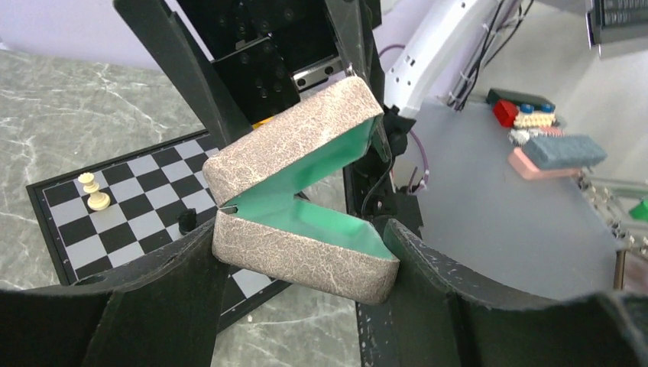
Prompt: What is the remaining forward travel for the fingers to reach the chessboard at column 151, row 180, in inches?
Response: 8.9 in

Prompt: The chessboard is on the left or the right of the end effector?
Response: Left

